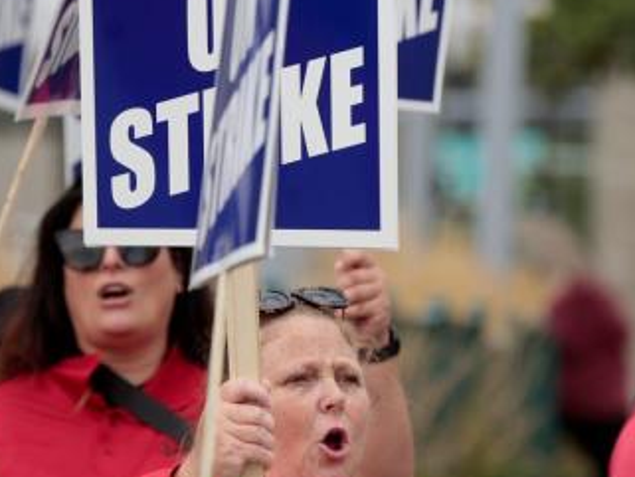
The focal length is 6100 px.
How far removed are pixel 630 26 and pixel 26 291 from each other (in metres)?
30.4

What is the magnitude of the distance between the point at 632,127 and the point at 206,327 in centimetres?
5015

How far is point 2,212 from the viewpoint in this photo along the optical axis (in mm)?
12329

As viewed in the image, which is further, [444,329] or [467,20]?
[467,20]

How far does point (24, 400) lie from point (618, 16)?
30691 mm

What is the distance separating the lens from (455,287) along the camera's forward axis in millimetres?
36295

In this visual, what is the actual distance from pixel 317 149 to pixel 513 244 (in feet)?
140

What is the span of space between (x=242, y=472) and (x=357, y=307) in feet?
8.79

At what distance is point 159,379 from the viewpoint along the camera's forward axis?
12068 mm

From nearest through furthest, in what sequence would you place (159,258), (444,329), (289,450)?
(289,450) < (159,258) < (444,329)

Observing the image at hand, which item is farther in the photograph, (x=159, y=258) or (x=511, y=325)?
(x=511, y=325)

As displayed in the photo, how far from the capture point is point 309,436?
30.2 feet

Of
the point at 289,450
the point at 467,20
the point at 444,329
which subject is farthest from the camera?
the point at 467,20

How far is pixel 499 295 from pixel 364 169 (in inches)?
1068

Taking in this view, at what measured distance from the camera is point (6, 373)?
1226cm

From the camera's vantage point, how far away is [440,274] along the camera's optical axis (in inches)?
1441

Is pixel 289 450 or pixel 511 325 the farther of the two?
pixel 511 325

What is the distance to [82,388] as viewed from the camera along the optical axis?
471 inches

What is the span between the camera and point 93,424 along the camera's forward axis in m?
11.8

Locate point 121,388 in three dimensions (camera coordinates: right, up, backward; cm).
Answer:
(-38, -29, -1193)

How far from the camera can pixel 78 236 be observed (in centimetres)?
1212

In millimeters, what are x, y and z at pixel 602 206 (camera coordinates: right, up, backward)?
(2905, 323, -62292)

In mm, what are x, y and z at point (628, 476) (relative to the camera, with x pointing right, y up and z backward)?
(613, -468, -12049)
